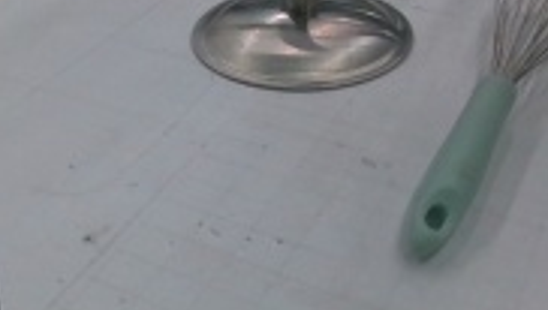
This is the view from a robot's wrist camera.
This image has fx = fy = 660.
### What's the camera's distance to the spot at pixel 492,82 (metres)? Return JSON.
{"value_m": 0.362}

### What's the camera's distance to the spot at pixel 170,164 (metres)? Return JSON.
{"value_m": 0.349}

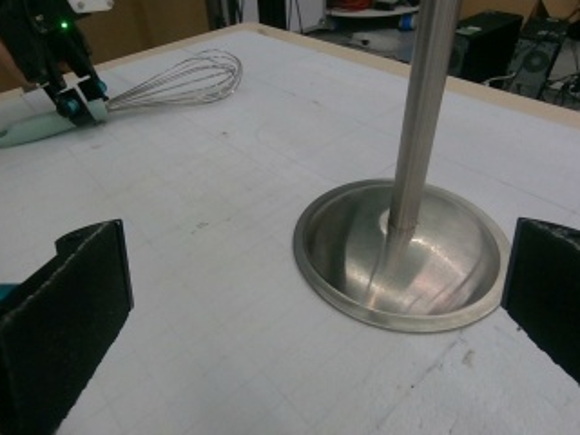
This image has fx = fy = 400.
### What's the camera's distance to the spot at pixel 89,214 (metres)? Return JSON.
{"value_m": 0.320}

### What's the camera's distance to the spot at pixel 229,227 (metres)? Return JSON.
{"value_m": 0.300}

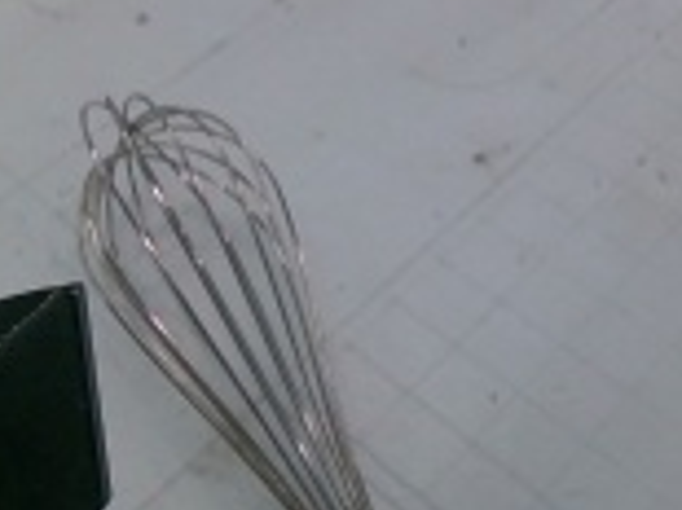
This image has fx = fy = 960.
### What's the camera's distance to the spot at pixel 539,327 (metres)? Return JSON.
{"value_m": 0.272}

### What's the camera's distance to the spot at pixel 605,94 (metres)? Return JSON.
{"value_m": 0.325}

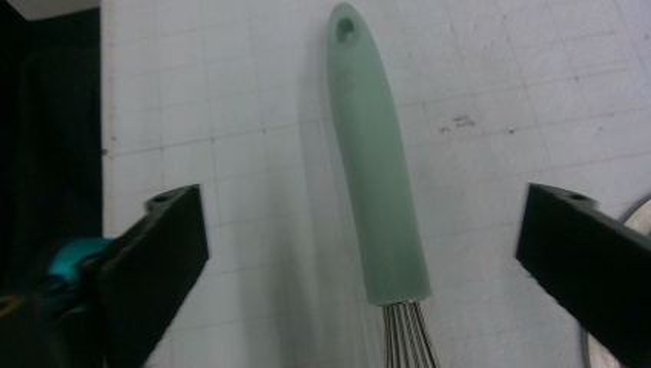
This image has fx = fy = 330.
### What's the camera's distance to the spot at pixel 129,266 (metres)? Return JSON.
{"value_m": 0.060}

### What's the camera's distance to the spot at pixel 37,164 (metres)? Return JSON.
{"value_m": 0.260}

